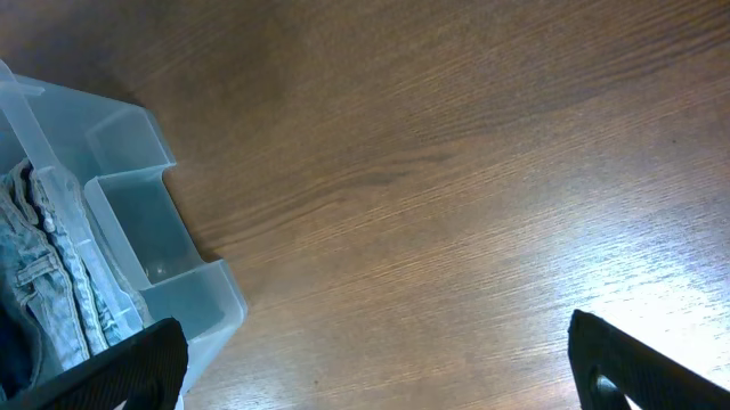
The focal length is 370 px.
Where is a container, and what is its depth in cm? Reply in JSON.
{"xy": [87, 137], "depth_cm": 36.6}
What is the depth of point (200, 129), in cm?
35.2
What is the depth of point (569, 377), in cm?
8.6
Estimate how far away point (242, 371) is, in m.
0.39
